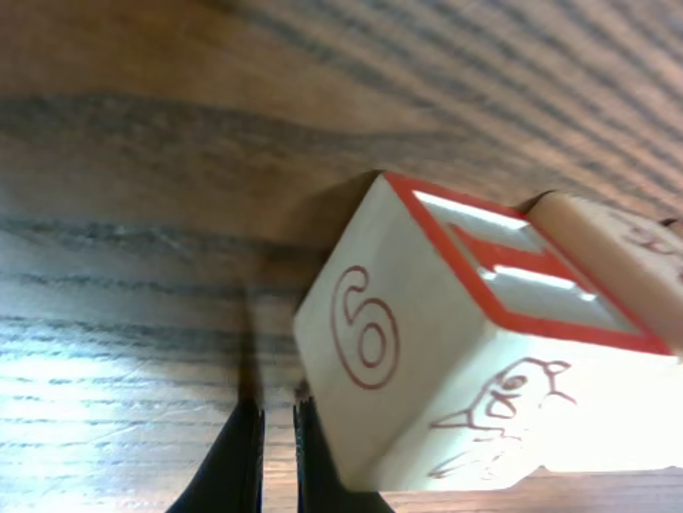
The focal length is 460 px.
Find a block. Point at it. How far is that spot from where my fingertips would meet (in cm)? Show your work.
Where the fingertips would meet: at (269, 421), depth ≈ 9.5 cm
Block: at (466, 337), depth ≈ 4.7 cm
Forward = object depth - fingertip depth = 4.7 - 9.5 = -4.8 cm
Right of the fingertips ≈ 2.0 cm
Down from the fingertips ≈ -2.6 cm
Total distance = sqrt(forward^2 + right^2 + down^2) = sqrt((-4.8)^2 + 2.0^2 + (-2.6)^2) = 5.8 cm
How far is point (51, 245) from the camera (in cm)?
6.2
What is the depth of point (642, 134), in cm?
6.9
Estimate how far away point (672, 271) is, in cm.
6.1
